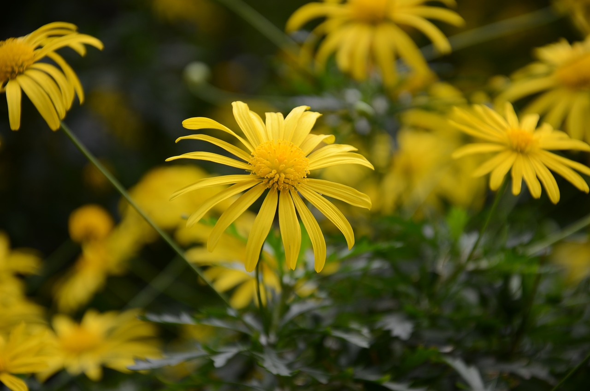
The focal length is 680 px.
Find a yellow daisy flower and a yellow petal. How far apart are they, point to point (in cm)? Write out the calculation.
Yellow daisy flower: pixel (278, 176), depth: about 18.1 cm
Yellow petal: pixel (212, 159), depth: about 17.9 cm
Difference across the image: about 1.8 cm
Depth difference = 18.1 - 17.9 = 0.2 cm
Distance = sqrt(difference across the image^2 + depth difference^2) = sqrt(1.8^2 + 0.2^2) = 1.8 cm
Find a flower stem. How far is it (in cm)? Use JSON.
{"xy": [137, 207], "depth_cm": 18.7}
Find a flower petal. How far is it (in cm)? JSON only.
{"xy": [261, 229], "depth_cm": 17.2}
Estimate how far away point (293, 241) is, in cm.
17.2
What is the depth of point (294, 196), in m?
0.18
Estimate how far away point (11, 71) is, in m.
0.19
